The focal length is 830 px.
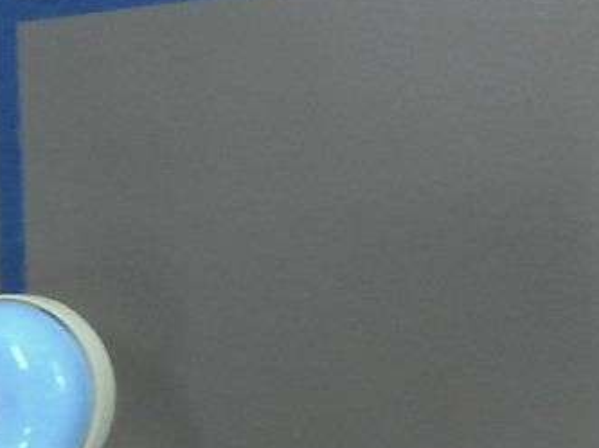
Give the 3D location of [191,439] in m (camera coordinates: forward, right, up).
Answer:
(0.262, -0.034, -0.067)

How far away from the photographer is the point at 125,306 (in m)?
0.268

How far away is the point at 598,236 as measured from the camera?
25.7 cm

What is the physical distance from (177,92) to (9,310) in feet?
0.287

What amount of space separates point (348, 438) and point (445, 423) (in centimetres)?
3.0

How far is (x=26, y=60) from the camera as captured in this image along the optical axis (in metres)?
0.279

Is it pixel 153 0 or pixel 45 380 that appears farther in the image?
pixel 153 0

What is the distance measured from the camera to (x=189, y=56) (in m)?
0.274

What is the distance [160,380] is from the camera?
264 millimetres

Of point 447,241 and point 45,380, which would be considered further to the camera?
point 447,241

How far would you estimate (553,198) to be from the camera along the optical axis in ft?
0.849

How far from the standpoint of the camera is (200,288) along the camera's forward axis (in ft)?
0.873

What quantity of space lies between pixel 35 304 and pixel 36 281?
0.067ft

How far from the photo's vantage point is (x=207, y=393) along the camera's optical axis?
263mm

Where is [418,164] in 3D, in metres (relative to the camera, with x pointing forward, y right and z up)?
(0.264, 0.038, 0.019)

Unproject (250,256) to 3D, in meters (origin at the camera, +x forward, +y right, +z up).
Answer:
(0.266, -0.016, -0.010)

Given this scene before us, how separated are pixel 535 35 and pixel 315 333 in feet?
0.386

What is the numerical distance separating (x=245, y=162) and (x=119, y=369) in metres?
0.078

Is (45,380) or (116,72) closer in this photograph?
(45,380)

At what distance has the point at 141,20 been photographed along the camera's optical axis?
277 mm

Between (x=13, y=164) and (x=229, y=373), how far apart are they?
0.101m
